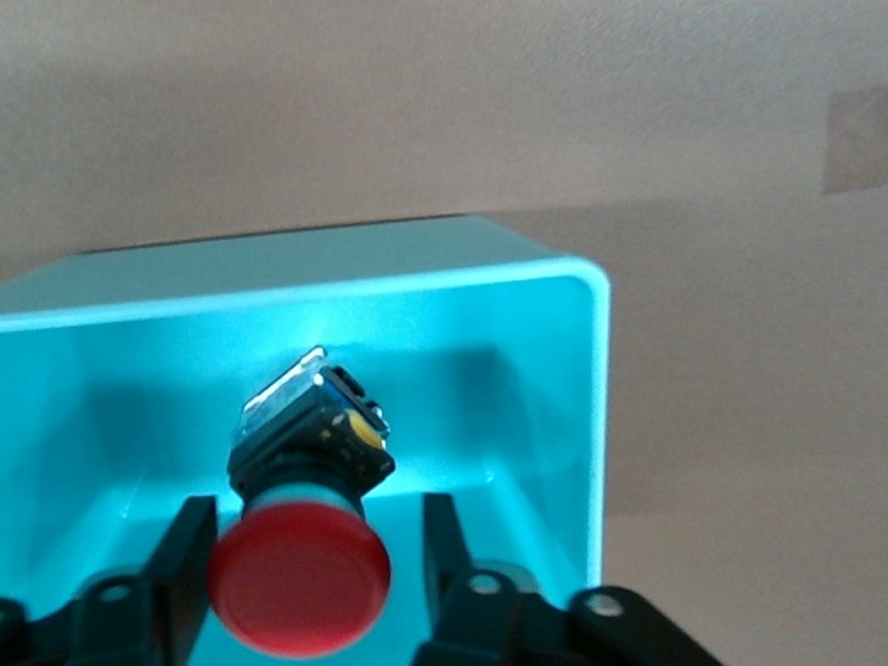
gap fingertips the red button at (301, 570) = 4 centimetres.
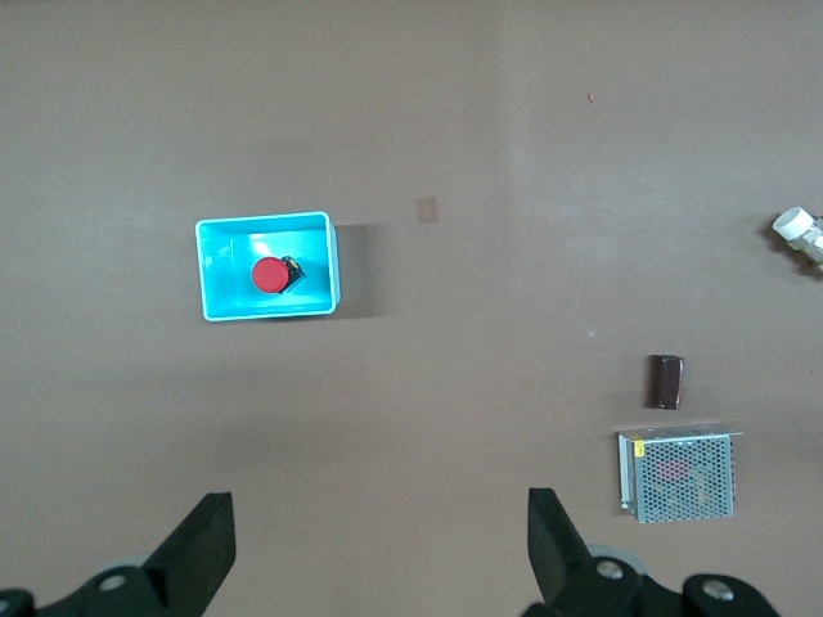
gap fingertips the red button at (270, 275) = 40 centimetres.
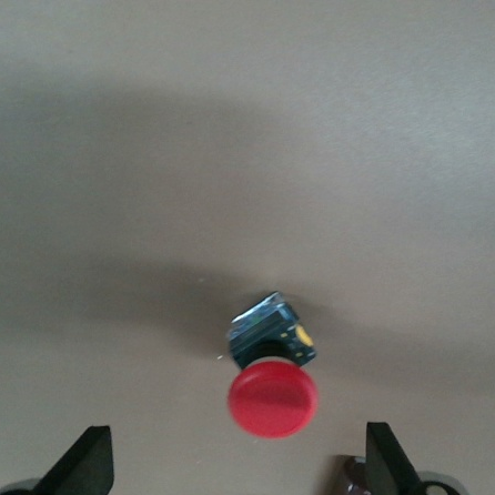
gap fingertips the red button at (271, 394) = 2 centimetres.
